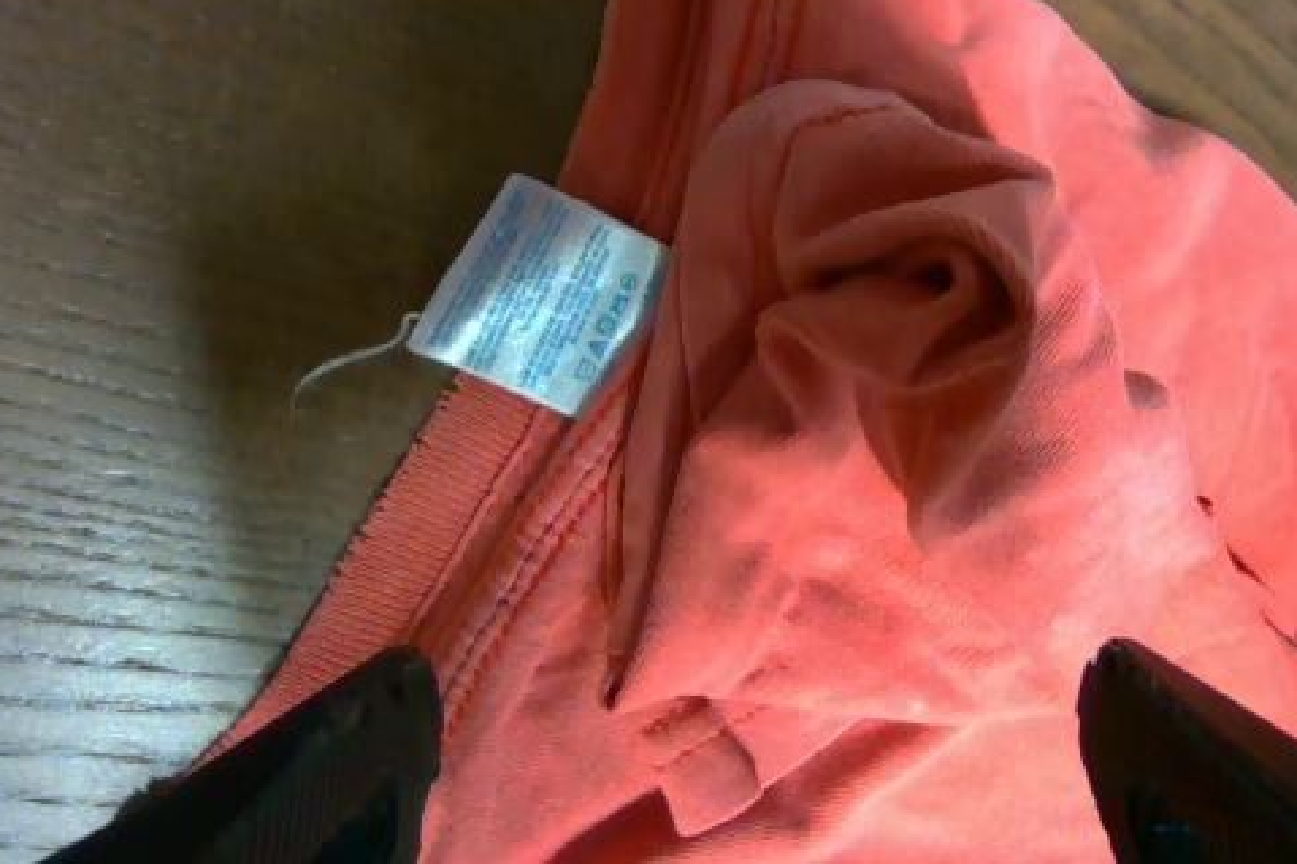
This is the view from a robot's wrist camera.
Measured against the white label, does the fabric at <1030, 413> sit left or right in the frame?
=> right
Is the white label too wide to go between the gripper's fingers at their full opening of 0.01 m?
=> yes
